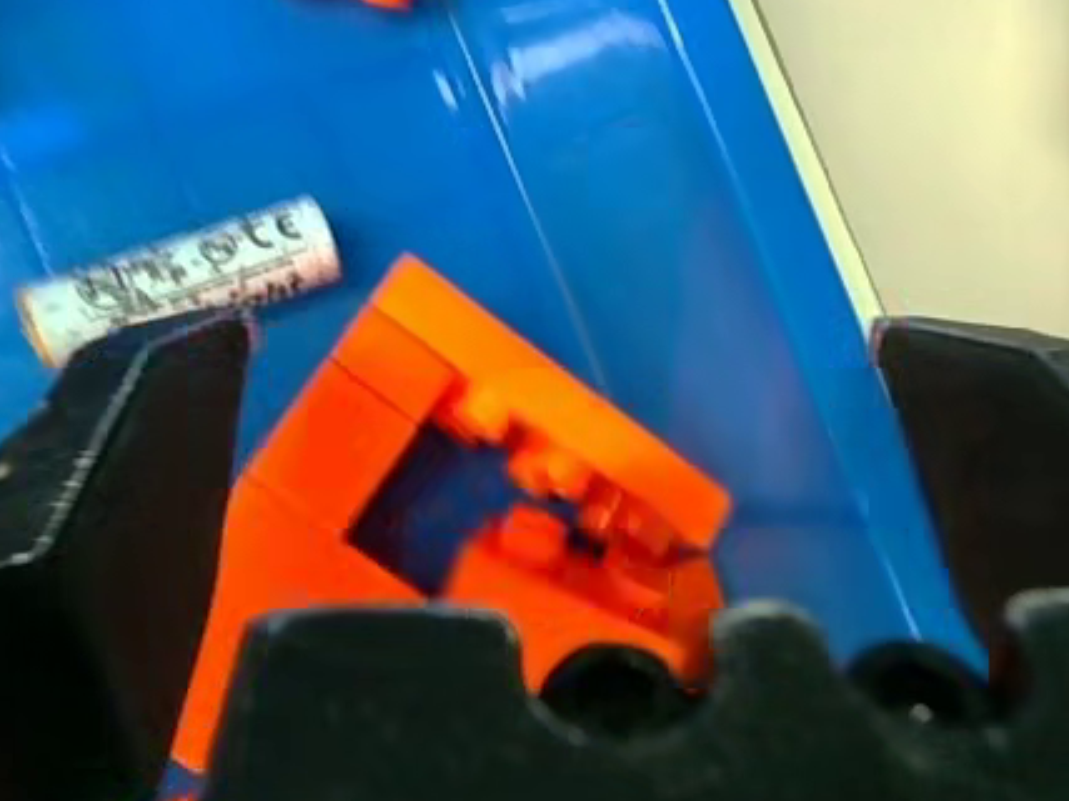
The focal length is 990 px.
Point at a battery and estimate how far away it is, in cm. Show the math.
Position in the image: (271, 254)
Opposite edges: (25, 333), (331, 236)
Size in pixels = √((331 - 25)² + (333 - 236)²) = 321 px
Actual size ≈ 4.7 cm
Depth = focal length · actual size / size in pixels = 990 · 4.7 / 321 = 14.5 cm
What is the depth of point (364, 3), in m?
0.171
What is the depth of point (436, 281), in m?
0.140
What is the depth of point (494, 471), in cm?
16.5
